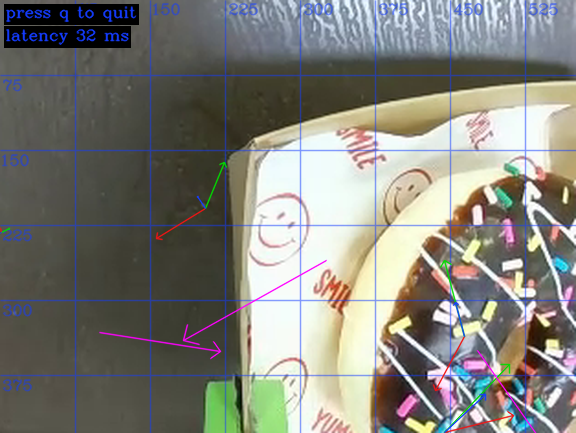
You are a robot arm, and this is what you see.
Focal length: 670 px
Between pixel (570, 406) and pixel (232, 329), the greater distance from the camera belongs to pixel (232, 329).
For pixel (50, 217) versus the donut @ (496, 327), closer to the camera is the donut @ (496, 327).
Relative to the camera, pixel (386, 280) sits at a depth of 15 cm.
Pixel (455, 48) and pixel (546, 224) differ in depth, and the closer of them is pixel (546, 224).
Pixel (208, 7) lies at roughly 18 cm from the camera.
